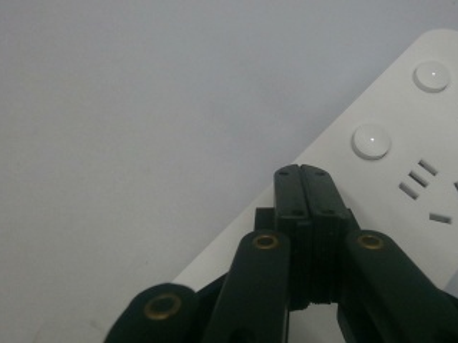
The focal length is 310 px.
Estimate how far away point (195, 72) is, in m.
0.170
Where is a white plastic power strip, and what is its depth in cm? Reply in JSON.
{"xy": [427, 153], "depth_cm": 11.7}
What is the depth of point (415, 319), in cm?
4.7
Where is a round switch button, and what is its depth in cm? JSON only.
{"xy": [431, 73], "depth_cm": 12.8}
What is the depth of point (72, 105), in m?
0.164
